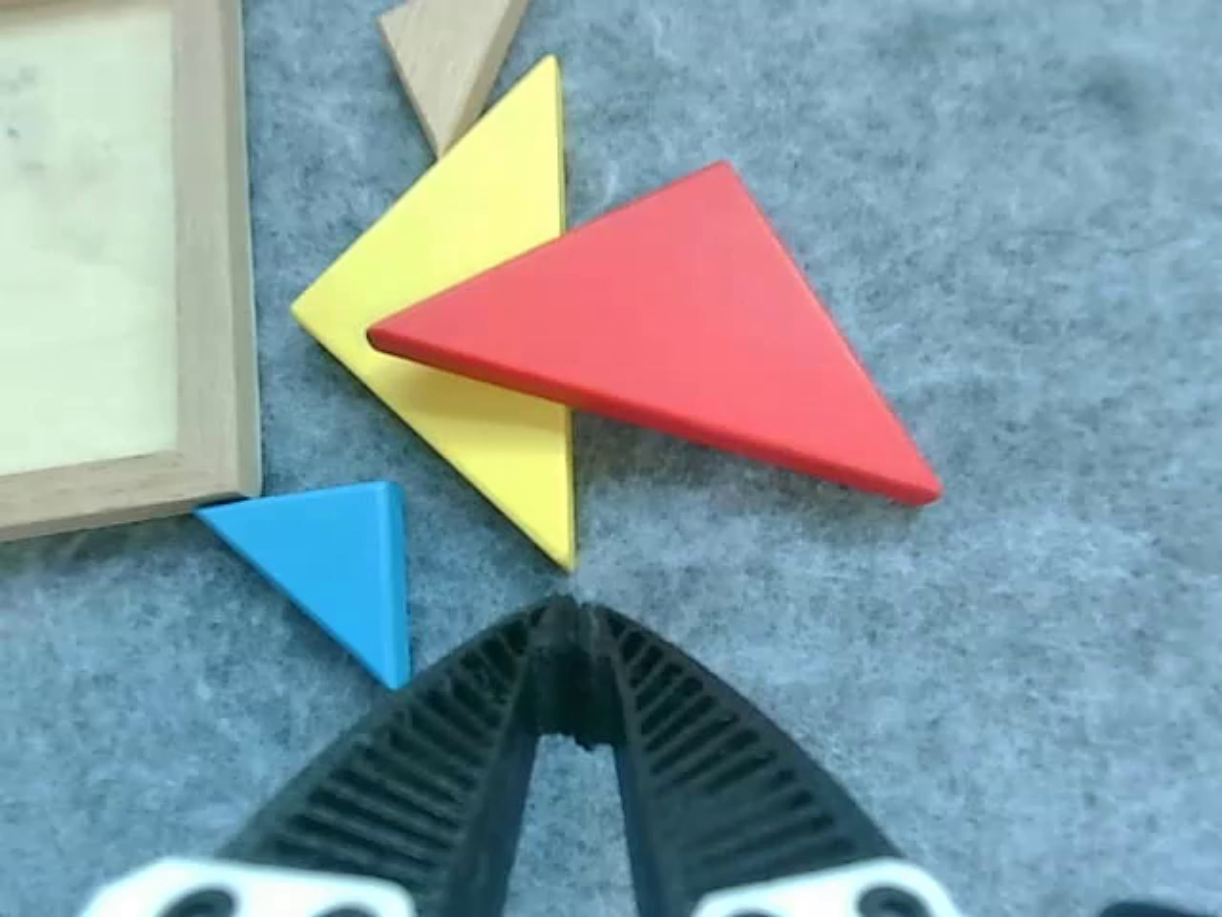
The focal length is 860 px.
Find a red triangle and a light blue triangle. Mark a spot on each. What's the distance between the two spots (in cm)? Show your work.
Red triangle: at (669, 316), depth ~ 13.5 cm
Light blue triangle: at (329, 545), depth ~ 13.8 cm
Offset in the image plane ~ 6.5 cm
Depth offset = 13.8 - 13.5 = 0.3 cm
Total distance = sqrt(offset in the image plane**2 + depth offset**2) = sqrt(6.5**2 + 0.3**2) = 6.5 cm
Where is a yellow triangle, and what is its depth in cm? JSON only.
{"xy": [485, 205], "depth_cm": 15.0}
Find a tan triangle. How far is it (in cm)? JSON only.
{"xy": [447, 46], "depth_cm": 15.9}
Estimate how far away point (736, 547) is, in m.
0.142
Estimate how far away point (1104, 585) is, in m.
0.137
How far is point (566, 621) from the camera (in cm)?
11.8
